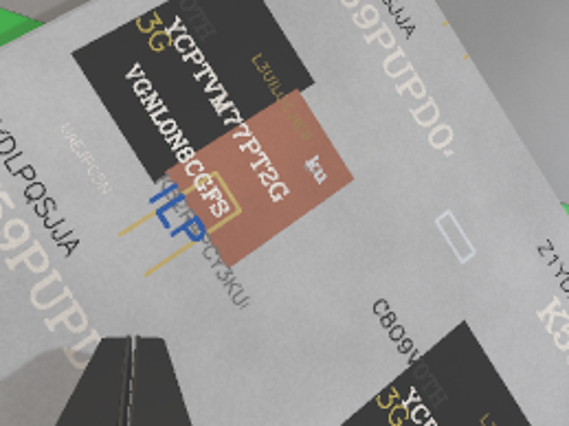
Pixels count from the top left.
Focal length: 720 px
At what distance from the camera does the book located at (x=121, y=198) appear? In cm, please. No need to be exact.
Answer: about 14 cm
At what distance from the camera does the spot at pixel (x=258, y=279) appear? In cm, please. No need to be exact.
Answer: about 15 cm
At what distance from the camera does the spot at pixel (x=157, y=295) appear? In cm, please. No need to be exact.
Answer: about 14 cm
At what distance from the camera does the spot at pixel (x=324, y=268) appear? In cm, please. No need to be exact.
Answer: about 15 cm
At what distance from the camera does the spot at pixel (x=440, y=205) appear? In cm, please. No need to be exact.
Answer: about 17 cm
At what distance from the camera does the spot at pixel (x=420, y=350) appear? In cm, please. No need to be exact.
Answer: about 16 cm
